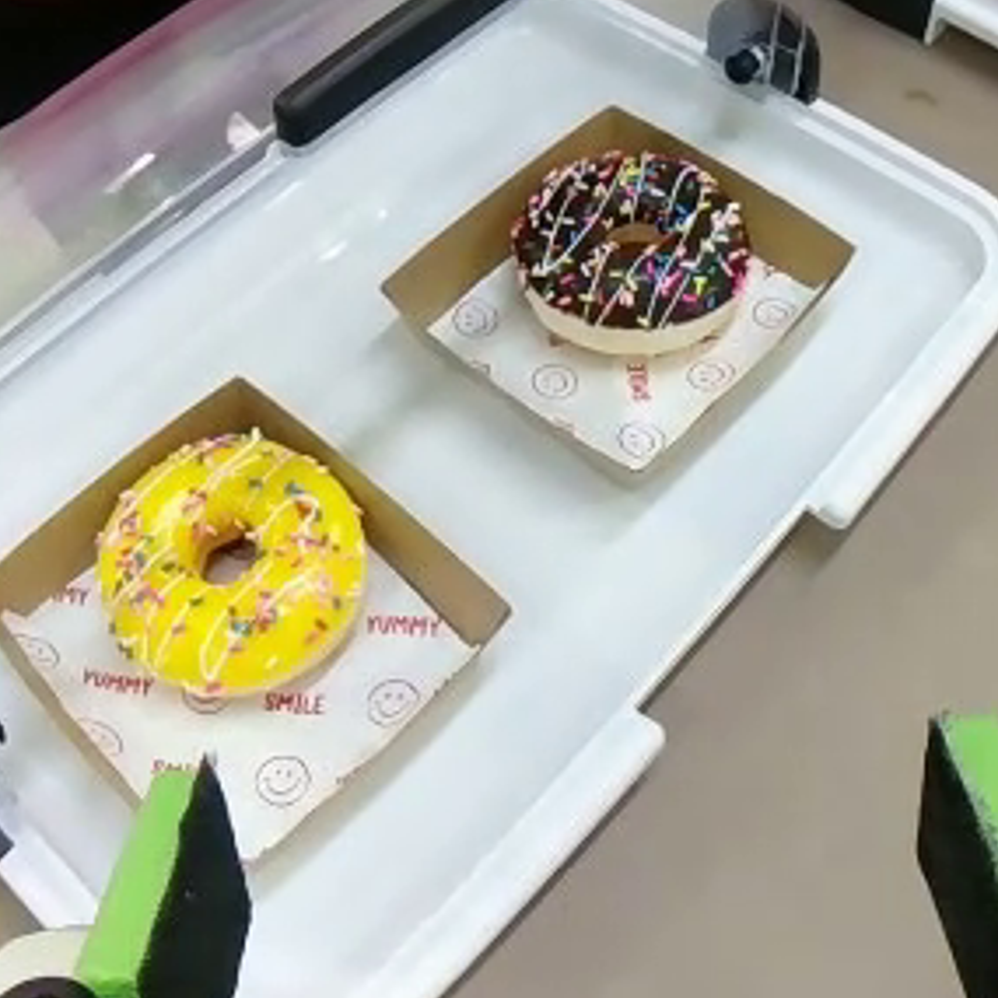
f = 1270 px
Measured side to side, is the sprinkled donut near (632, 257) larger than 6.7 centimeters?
yes
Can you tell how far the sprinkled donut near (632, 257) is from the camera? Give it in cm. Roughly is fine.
48 centimeters
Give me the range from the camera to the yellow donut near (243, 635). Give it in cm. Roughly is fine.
40 centimeters
